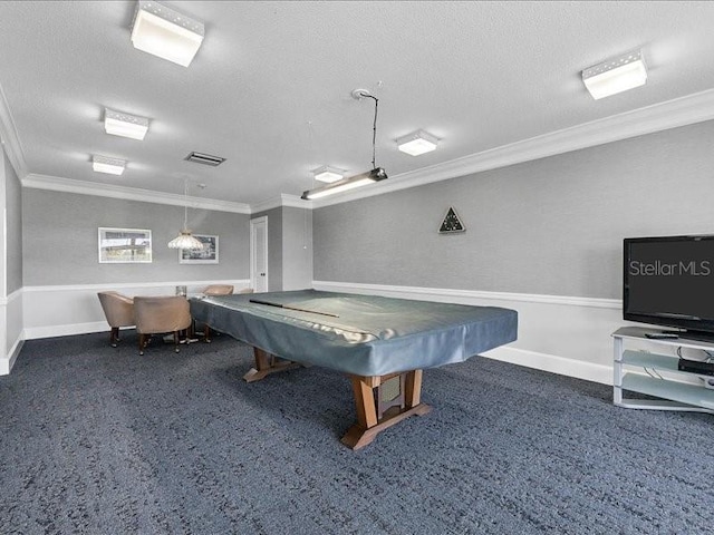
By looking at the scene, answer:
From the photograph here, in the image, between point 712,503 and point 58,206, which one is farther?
point 58,206

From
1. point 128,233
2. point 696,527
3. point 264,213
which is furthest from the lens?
point 264,213

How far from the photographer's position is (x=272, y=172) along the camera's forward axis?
519cm

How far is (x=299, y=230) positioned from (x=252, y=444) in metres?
5.29

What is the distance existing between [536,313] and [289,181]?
13.7 feet

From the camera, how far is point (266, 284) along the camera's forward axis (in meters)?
7.42

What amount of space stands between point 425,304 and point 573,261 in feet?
5.87

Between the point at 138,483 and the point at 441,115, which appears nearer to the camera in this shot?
the point at 138,483

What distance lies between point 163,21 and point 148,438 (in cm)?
264

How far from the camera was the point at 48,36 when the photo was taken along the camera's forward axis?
83.0 inches

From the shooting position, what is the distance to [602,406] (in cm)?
291

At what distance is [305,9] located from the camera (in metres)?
1.92

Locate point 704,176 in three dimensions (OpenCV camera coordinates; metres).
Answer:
(3.00, -0.79, 2.94)

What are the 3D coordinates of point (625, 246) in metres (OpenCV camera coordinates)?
(2.43, -0.19, 3.08)

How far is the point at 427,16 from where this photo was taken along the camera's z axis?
1.97 m

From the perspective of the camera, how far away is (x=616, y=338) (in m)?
2.95

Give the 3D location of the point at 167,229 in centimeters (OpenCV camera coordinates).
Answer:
(-378, -77, 680)

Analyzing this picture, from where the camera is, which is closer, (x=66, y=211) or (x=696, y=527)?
(x=696, y=527)

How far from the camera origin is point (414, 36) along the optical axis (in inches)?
84.4

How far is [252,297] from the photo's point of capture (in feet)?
12.7

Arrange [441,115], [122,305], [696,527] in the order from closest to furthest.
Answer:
[696,527], [441,115], [122,305]

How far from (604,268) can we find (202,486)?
3915 millimetres

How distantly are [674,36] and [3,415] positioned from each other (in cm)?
553
